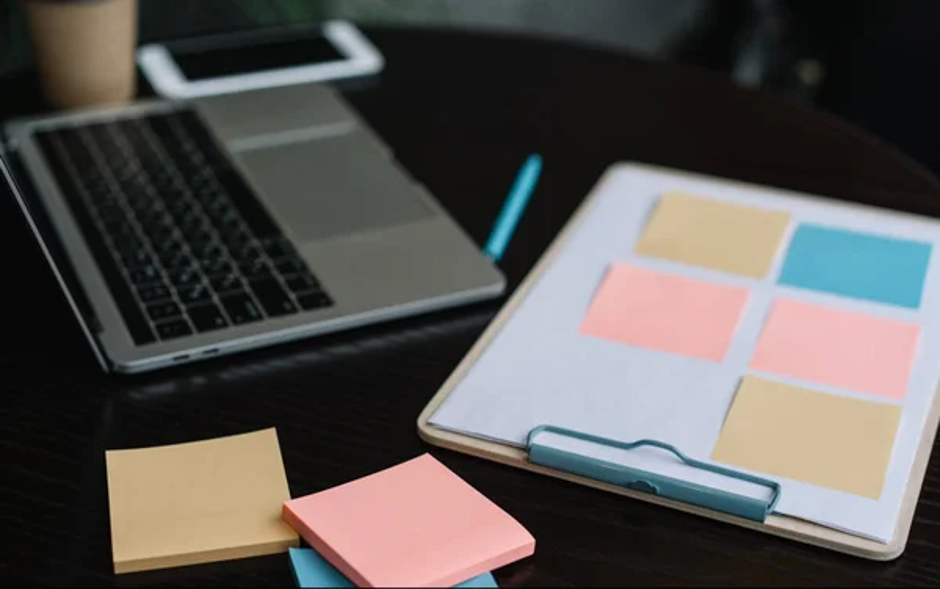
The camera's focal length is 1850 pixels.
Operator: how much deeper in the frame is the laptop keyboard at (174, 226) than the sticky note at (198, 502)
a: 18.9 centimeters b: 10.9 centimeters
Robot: a
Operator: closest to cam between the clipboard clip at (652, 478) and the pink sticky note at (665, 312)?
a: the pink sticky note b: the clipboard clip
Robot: b
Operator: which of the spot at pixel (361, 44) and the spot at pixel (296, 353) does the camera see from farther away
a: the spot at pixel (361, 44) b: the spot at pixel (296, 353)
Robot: a
